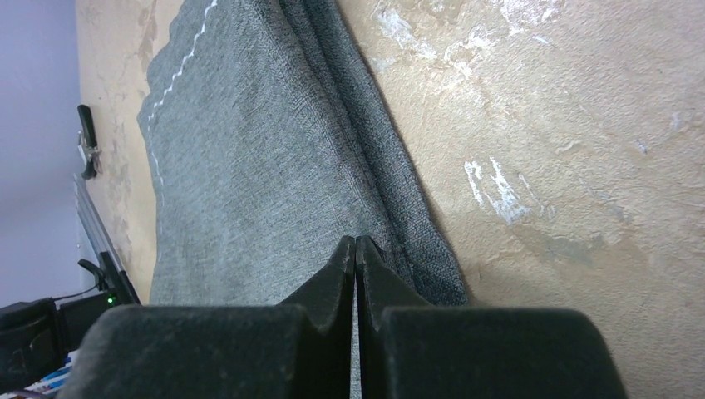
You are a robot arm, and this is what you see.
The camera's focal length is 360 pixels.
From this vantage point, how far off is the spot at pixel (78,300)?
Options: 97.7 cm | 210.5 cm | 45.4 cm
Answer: 45.4 cm
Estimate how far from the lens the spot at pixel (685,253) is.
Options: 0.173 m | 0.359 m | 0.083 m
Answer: 0.083 m
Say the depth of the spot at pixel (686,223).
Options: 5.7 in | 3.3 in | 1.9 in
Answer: 3.3 in
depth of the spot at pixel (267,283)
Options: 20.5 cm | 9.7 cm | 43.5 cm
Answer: 20.5 cm
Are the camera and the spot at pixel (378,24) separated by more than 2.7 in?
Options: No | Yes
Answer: Yes
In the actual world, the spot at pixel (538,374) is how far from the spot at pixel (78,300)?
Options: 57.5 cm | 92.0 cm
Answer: 57.5 cm
